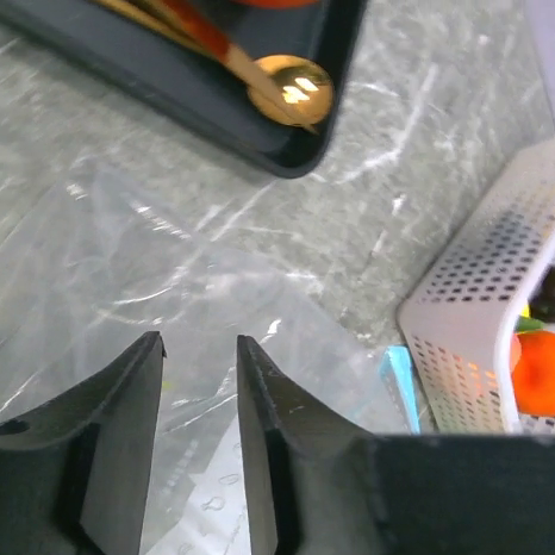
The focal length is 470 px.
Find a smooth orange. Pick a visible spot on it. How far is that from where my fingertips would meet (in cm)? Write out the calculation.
Where the fingertips would meet: at (198, 344), depth ≈ 14.9 cm
Smooth orange: at (550, 375), depth ≈ 37.6 cm
Ahead = object depth - fingertip depth = 37.6 - 14.9 = 22.7 cm
Right of the fingertips ≈ 27.8 cm
Down from the fingertips ≈ 5.3 cm
Distance = √(ahead² + right² + down²) = √(22.7² + 27.8² + 5.3²) = 36.3 cm
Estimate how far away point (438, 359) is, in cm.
38.4
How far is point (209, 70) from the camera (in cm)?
25.6
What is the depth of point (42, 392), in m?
0.23
